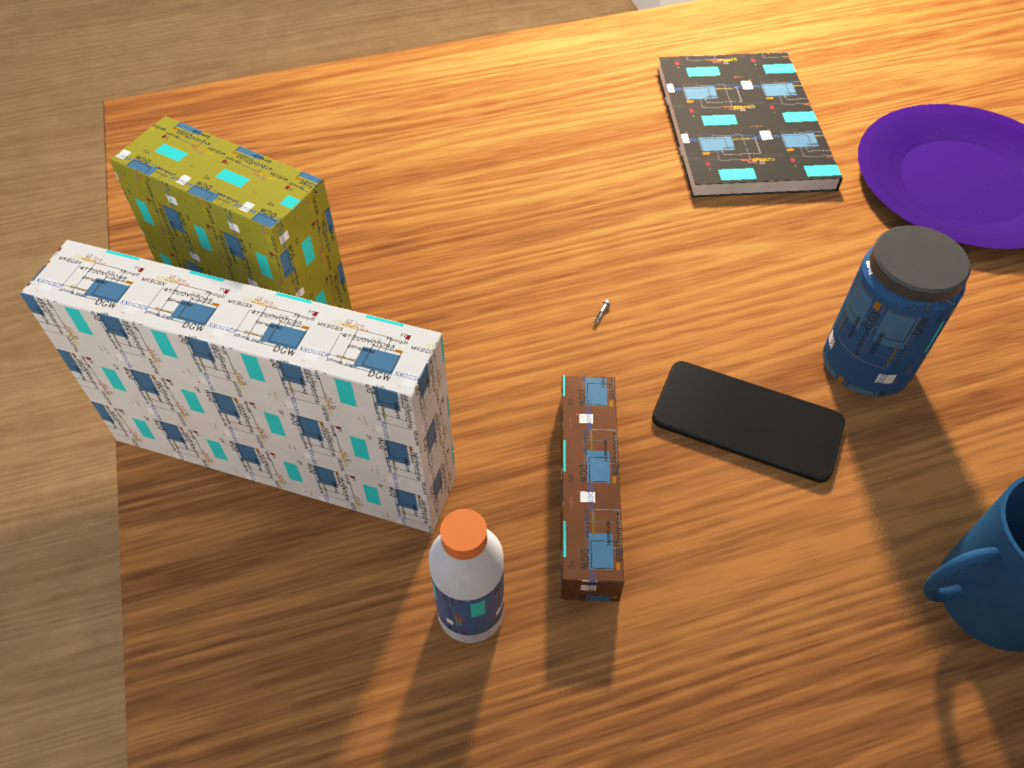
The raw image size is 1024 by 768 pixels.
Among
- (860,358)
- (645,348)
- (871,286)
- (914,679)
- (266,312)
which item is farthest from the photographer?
(645,348)

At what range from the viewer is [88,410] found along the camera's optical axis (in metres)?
1.512

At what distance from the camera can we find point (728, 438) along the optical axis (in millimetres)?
751

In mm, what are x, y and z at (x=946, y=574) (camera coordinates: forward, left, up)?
(603, -299, -131)

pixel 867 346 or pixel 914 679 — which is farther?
pixel 867 346

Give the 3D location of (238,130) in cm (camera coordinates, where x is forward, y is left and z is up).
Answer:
(101.4, 31.6, 29.3)

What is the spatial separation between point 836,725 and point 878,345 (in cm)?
30.6

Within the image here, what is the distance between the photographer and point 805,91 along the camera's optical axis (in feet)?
3.475

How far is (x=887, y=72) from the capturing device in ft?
3.551

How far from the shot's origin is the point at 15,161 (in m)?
1.905

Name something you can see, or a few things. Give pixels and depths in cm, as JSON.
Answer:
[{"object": "box", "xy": [590, 491], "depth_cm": 68.8}, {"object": "book", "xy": [745, 126], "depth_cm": 99.0}]

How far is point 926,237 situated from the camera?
2.332 feet

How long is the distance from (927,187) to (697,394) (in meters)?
0.399

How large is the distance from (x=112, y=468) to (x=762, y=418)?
1.113 m

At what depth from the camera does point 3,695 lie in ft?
4.014

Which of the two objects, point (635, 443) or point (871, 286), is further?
point (635, 443)

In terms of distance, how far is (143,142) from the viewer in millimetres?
675

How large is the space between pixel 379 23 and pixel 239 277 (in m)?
1.747
